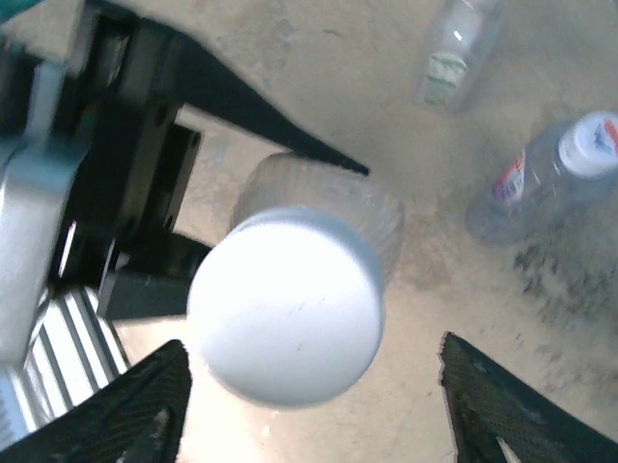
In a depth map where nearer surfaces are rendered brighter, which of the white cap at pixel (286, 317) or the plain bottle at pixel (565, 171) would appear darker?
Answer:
The plain bottle.
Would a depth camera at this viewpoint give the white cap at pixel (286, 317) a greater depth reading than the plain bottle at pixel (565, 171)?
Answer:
No.
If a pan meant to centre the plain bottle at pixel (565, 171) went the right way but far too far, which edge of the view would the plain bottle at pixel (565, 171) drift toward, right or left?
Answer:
Left.
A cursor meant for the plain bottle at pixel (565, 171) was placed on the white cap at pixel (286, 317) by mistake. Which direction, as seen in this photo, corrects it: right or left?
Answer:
Right.
